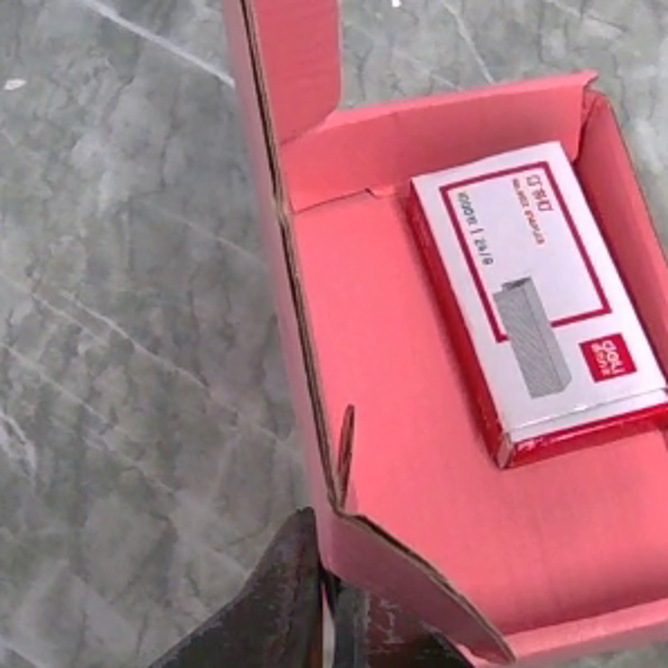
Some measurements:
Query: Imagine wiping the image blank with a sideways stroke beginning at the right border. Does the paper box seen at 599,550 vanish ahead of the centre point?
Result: yes
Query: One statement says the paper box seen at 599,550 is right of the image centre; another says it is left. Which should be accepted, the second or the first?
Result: the first
